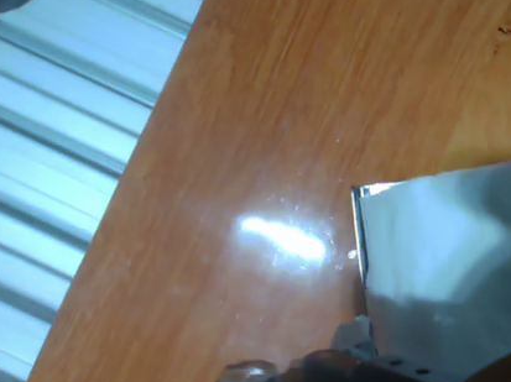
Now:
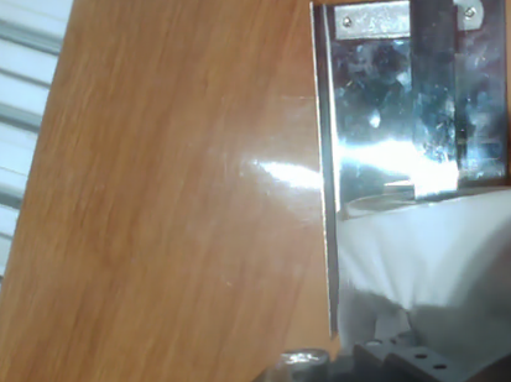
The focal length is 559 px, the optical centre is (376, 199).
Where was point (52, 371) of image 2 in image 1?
out of view
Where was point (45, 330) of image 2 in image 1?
out of view
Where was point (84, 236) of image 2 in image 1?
out of view
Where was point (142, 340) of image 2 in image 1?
out of view
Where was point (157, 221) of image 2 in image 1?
out of view
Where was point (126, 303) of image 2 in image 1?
out of view
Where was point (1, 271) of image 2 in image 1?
out of view
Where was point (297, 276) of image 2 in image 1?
out of view
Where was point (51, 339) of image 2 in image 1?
out of view
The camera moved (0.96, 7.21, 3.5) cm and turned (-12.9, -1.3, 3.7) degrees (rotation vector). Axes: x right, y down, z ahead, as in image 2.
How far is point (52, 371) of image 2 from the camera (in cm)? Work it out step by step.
Same point in image 1: out of view, so can't triangulate
Estimated depth ≈ 32.9 cm
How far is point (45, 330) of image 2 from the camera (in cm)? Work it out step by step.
Same point in image 1: out of view, so can't triangulate
Estimated depth ≈ 32.5 cm
